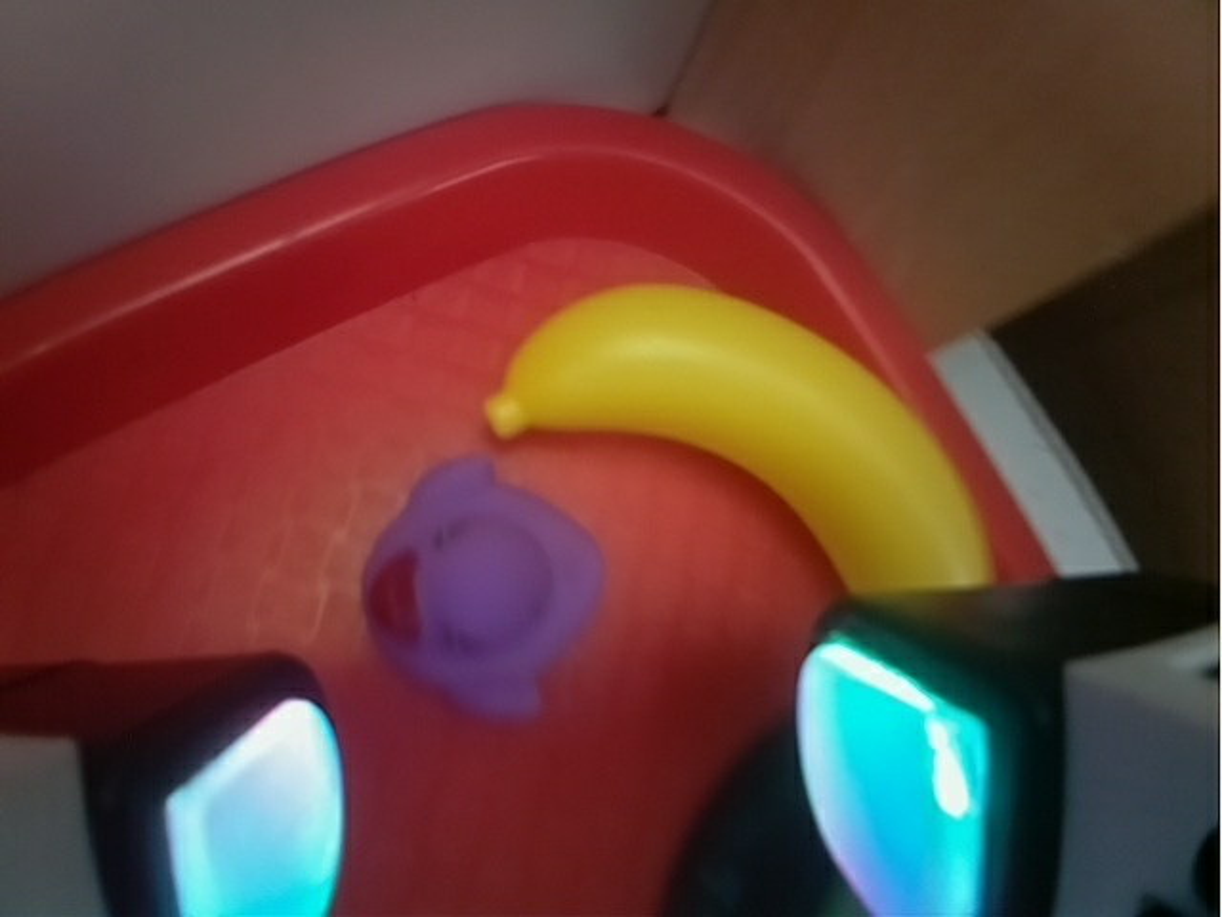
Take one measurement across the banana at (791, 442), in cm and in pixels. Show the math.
True size ≈ 7.7 cm
Opposite edges: (536, 331), (980, 525)
Size in the image = √((980 - 536)² + (525 - 331)²) = 485 px
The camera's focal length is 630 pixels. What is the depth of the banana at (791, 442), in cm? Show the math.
Depth = focal length × true size / size in the image = 630 × 7.7 / 485 = 10.0 cm
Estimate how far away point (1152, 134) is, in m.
0.070
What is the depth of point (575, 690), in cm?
10.0
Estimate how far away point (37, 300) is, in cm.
8.3
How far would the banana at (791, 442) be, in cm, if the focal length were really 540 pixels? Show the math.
Depth = focal length × true size / size in the image = 540 × 7.7 / 485 = 8.6 cm
